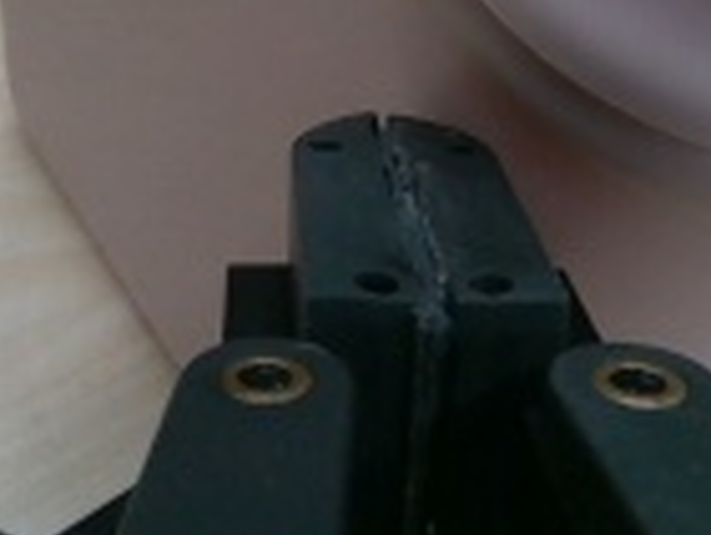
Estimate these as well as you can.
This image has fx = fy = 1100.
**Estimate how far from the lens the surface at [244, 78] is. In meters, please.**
Approximately 0.139 m

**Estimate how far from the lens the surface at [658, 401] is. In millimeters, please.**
Approximately 74 mm

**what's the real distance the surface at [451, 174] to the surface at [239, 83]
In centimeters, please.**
Approximately 5.5 cm

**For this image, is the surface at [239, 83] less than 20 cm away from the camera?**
Yep

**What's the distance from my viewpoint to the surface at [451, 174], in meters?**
Approximately 0.094 m

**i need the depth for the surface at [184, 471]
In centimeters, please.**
Approximately 6.5 cm

